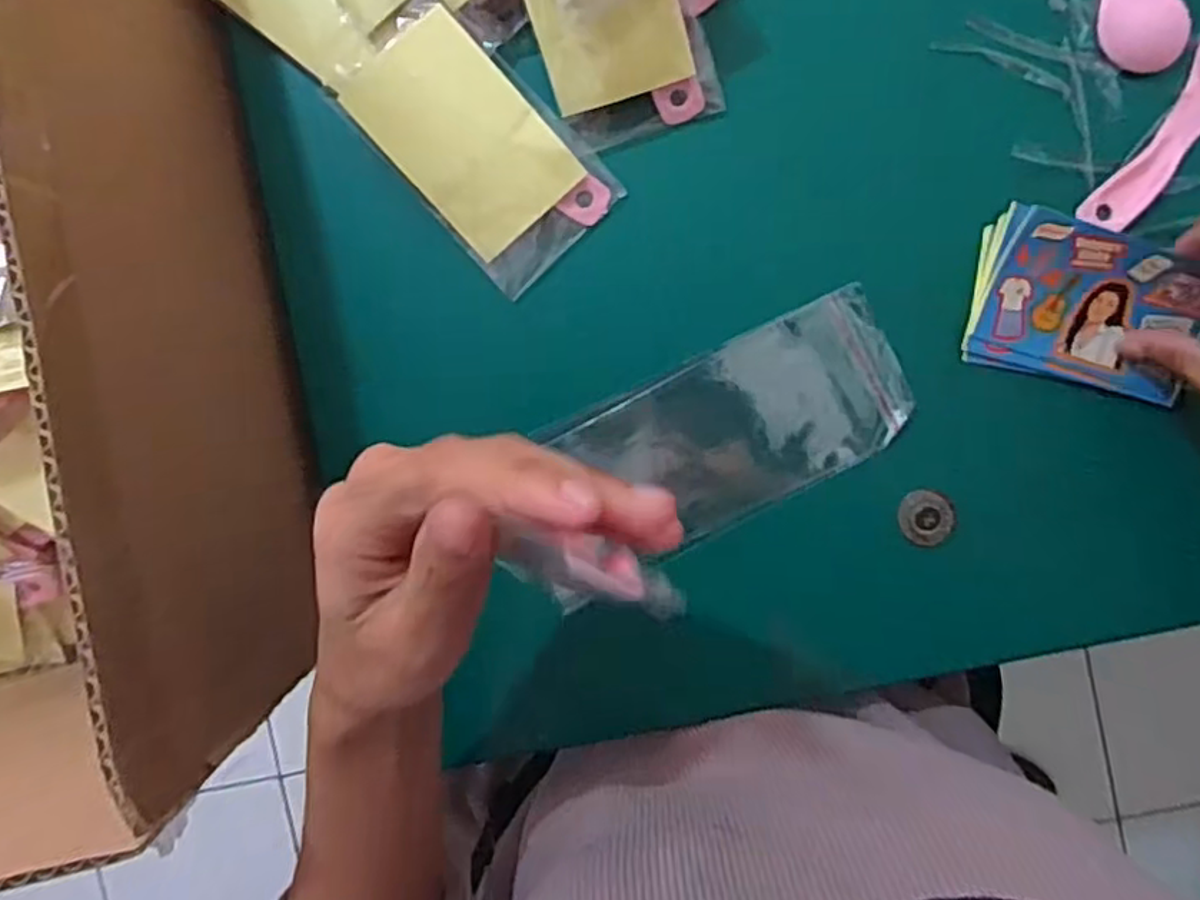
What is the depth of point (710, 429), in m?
0.349
